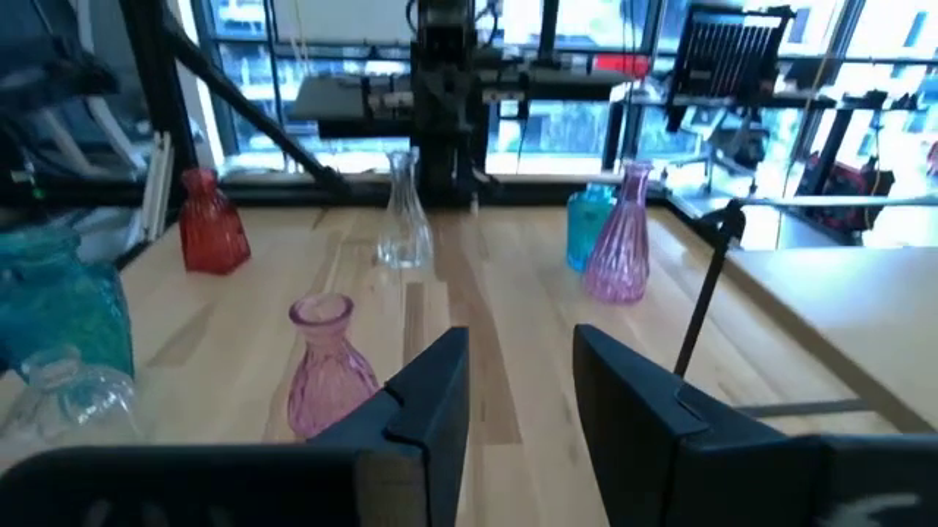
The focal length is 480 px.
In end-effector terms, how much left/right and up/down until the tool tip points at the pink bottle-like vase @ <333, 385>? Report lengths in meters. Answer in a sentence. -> Translate 0.10 metres to the left and 0.12 metres down.
